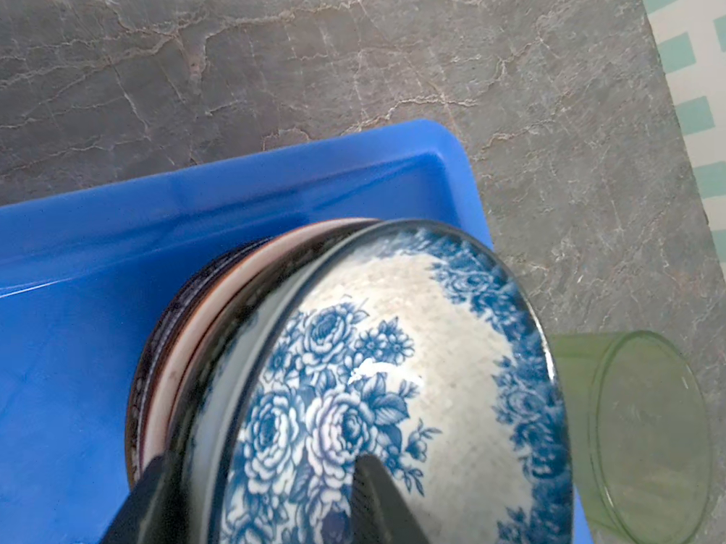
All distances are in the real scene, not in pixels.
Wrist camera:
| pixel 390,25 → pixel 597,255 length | 22 cm |
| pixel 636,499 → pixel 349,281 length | 17 cm |
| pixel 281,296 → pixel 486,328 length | 8 cm |
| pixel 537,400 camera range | 16 cm |
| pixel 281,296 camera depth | 9 cm |
